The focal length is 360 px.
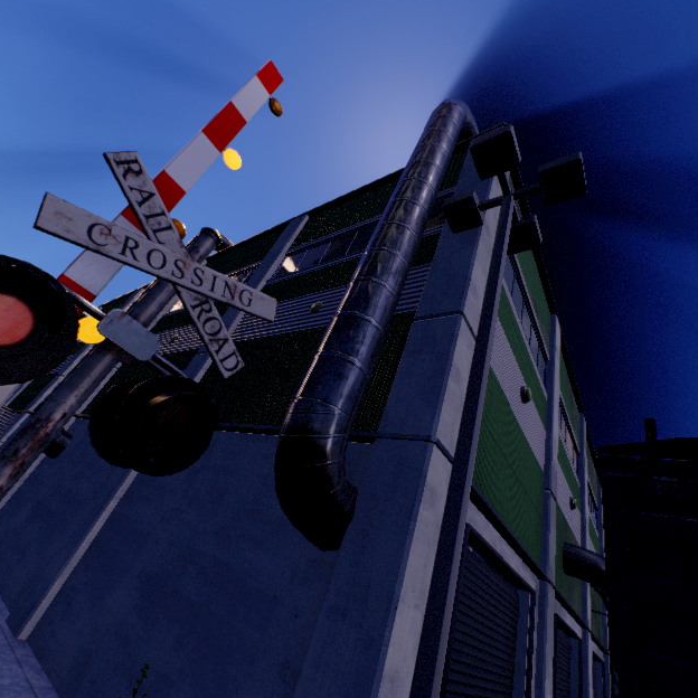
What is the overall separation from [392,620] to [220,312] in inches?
473

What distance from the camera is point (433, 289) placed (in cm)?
717

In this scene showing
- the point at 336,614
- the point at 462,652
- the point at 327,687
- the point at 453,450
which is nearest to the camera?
the point at 327,687

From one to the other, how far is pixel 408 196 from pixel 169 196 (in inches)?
220

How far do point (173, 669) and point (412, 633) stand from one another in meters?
3.62

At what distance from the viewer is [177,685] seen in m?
4.94

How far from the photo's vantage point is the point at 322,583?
4.74m

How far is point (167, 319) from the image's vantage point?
56.4 feet

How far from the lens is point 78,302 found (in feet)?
8.13

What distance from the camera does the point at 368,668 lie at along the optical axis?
368 cm

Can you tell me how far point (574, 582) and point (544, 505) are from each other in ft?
20.4

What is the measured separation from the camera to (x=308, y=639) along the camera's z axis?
439cm

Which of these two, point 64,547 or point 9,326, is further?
point 64,547

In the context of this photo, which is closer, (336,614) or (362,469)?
(336,614)

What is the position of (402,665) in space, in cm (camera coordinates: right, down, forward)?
(59, 347, 391)

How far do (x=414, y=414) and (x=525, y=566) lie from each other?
6420mm

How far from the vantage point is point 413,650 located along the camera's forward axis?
4106 millimetres

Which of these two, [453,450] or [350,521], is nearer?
[350,521]

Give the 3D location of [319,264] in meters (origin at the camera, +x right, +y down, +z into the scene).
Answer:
(-0.95, -2.73, 11.56)

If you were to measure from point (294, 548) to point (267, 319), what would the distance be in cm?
364

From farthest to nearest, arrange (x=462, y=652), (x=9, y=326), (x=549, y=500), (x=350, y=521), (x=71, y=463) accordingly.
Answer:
(x=71, y=463) > (x=549, y=500) > (x=462, y=652) > (x=350, y=521) > (x=9, y=326)

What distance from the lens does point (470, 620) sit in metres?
6.49

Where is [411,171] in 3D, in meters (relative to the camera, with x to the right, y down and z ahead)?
(1.43, -4.08, 8.23)
